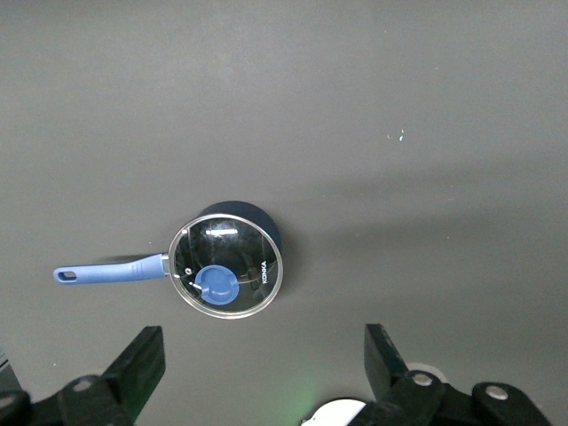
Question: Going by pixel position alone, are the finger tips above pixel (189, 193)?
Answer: no

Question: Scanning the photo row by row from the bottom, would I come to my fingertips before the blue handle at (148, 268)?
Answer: yes

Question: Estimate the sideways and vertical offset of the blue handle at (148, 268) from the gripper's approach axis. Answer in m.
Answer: 0.196m left and 0.045m down

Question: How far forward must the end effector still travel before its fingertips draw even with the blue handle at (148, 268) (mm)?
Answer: 343mm

